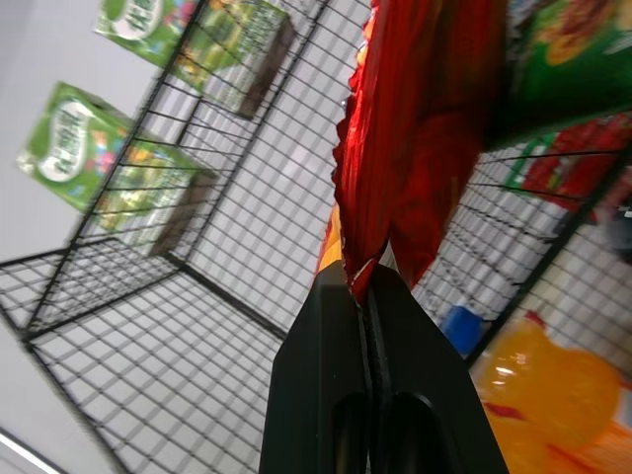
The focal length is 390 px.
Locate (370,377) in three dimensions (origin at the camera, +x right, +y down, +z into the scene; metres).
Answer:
(0.009, 0.023, 0.064)

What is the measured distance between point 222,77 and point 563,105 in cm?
20.7

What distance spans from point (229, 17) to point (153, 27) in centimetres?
5.0

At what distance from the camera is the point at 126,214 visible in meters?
0.260

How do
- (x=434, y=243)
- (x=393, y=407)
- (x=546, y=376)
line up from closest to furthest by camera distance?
(x=393, y=407)
(x=434, y=243)
(x=546, y=376)

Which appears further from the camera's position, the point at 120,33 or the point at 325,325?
the point at 120,33

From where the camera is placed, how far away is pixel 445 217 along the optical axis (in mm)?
115

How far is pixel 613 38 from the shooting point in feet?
0.306

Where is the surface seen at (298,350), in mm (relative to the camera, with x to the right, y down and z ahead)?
(-3, 19, 67)

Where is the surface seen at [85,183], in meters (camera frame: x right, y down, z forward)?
(-0.153, -0.037, 0.256)

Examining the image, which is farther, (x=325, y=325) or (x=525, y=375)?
(x=525, y=375)

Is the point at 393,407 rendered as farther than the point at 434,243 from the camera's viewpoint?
No

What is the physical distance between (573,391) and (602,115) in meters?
0.193

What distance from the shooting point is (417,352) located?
6.5 centimetres

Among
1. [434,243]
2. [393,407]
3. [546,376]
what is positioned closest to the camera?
[393,407]

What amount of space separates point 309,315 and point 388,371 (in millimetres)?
18

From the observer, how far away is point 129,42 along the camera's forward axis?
25.2 centimetres

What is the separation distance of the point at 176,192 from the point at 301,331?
0.214 m

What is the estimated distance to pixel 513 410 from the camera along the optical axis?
0.237 metres

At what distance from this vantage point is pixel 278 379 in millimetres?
66

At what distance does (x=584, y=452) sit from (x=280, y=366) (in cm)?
24.9

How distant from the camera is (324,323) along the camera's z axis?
0.225 feet

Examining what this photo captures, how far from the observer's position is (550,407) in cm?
22.6
